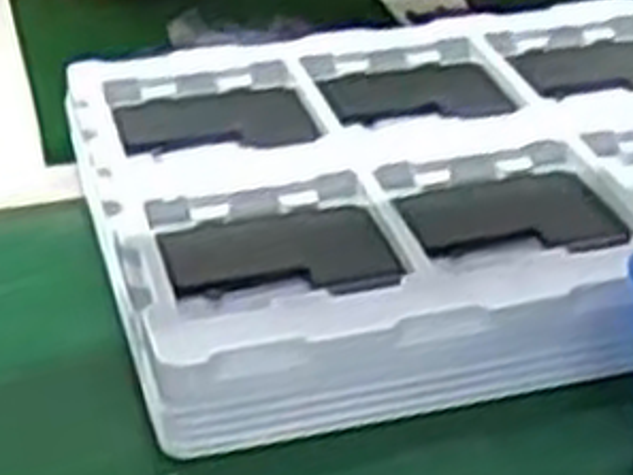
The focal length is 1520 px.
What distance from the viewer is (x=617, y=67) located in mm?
770

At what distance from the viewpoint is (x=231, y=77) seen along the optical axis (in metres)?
0.76

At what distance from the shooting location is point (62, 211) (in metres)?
0.69

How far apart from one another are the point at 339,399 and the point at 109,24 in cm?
44.6

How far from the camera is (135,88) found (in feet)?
2.45

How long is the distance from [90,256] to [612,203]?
8.76 inches

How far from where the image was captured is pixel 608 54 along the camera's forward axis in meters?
0.78

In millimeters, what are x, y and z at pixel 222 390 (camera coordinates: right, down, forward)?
(-33, 54, 545)

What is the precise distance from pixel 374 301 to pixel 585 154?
150 mm

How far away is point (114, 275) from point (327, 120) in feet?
0.45

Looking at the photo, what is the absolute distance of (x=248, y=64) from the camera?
761 millimetres

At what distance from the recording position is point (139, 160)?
688 millimetres

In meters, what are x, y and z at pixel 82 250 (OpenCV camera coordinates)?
(-0.099, 0.005, 0.665)

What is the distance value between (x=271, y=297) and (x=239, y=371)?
0.06m

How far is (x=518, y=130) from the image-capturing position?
697mm

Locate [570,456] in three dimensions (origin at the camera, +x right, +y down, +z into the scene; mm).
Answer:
(99, 85, 588)

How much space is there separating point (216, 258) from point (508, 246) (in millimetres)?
118

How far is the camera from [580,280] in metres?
0.58
